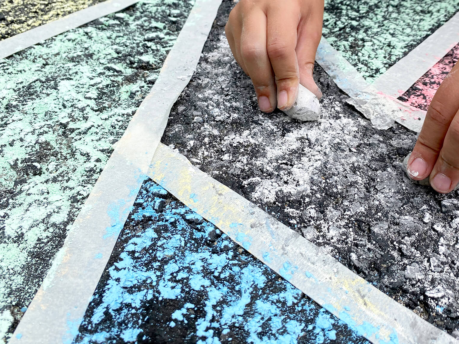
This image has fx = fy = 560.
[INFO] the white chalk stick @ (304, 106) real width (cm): 2
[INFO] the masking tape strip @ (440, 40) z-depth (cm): 55
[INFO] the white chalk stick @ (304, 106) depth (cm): 46
